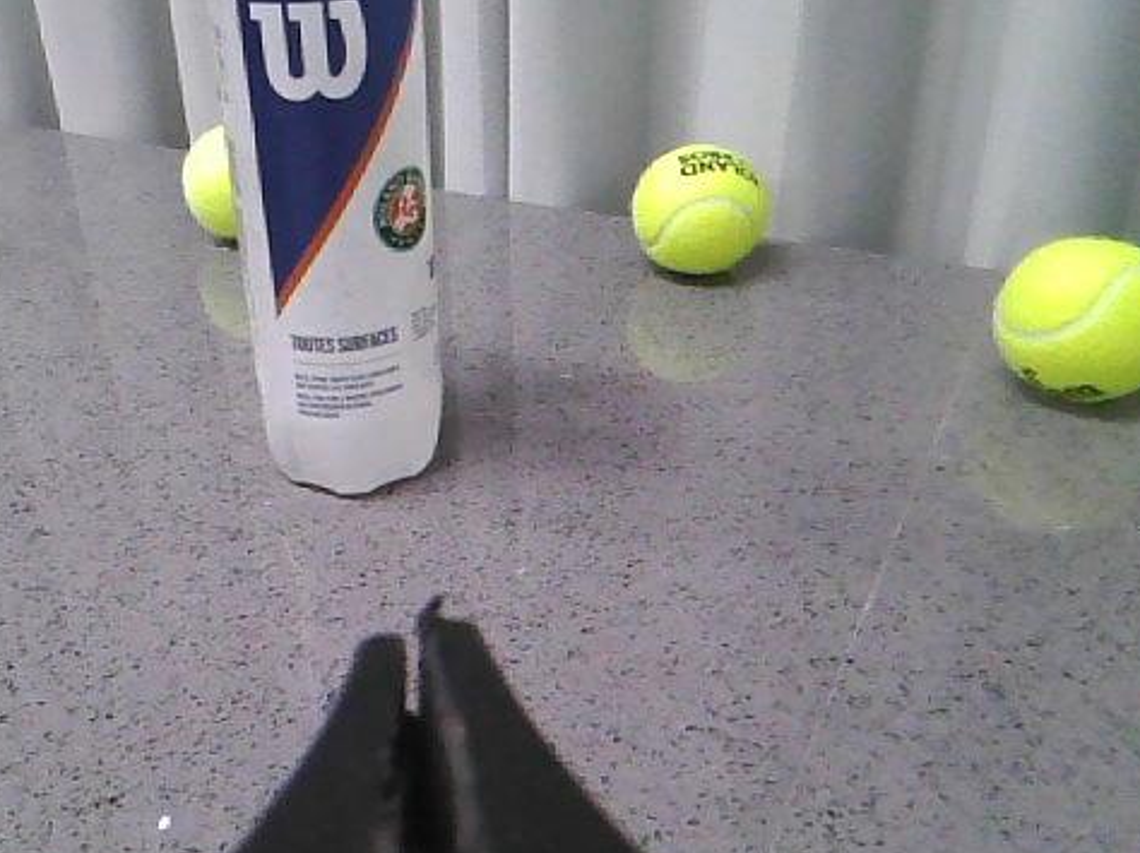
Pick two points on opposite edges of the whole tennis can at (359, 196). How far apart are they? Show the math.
Physical size ≈ 6.7 cm
Opposite edges: (240, 205), (430, 192)
Size in the image = √((430 - 240)² + (205 - 192)²) = 190 px
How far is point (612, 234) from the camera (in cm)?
69.3
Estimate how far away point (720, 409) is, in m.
0.511
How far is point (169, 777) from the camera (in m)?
0.346
